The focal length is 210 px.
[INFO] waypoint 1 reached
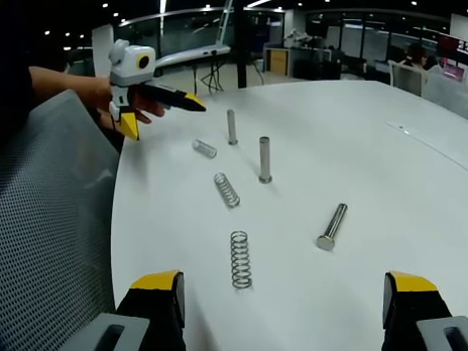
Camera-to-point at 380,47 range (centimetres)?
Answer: Measured from the camera, the point at 380,47 is 334.6 centimeters away.
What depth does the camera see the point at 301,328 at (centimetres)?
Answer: The point at 301,328 has a depth from the camera of 11.9 centimeters.
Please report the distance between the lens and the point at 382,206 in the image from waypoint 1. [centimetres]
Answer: The distance between the lens and the point at 382,206 in the image from waypoint 1 is 20.4 centimeters.
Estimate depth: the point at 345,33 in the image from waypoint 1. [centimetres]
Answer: From the look of it, the point at 345,33 in the image from waypoint 1 is 393.7 centimeters from the camera.
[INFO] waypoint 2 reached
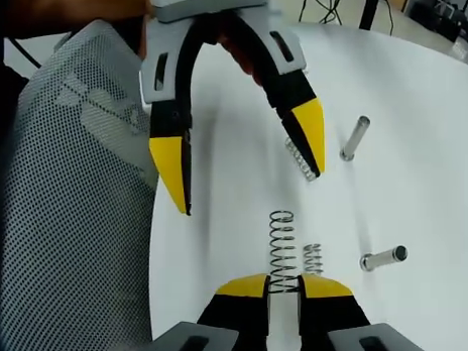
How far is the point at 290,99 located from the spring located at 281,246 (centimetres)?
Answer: The segment joining the point at 290,99 and the spring located at 281,246 has a length of 12.1 centimeters.
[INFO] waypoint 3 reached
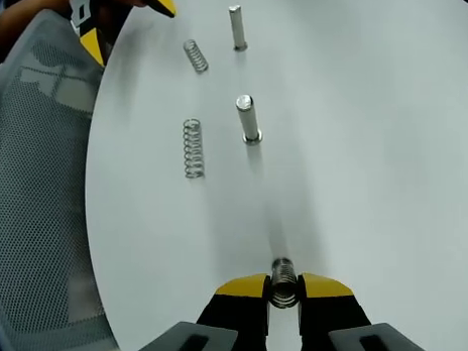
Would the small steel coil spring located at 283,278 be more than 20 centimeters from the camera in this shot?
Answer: No
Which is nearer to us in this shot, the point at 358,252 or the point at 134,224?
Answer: Of the point at 358,252 and the point at 134,224, nearest the camera position is the point at 358,252.
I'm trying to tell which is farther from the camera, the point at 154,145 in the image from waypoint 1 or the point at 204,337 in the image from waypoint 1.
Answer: Out of the point at 154,145 in the image from waypoint 1 and the point at 204,337 in the image from waypoint 1, the one further from the camera is the point at 154,145 in the image from waypoint 1.
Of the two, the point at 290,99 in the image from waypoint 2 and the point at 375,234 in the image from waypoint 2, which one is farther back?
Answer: Of the two, the point at 290,99 in the image from waypoint 2 and the point at 375,234 in the image from waypoint 2, the farther is the point at 375,234 in the image from waypoint 2.
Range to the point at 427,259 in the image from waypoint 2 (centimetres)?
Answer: From where the picture was taken, the point at 427,259 in the image from waypoint 2 is about 13.6 centimeters away.
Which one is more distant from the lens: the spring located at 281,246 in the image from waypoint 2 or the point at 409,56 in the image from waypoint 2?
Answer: Between the point at 409,56 in the image from waypoint 2 and the spring located at 281,246 in the image from waypoint 2, the one that lies farther from the camera is the point at 409,56 in the image from waypoint 2.
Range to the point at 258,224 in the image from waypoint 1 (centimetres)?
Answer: From the lens, the point at 258,224 in the image from waypoint 1 is about 21.2 centimeters away.
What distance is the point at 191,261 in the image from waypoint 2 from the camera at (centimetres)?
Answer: The depth at the point at 191,261 in the image from waypoint 2 is 18.1 centimeters.
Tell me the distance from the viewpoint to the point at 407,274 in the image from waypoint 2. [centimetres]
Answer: The z-distance from the camera to the point at 407,274 in the image from waypoint 2 is 13.5 centimeters.
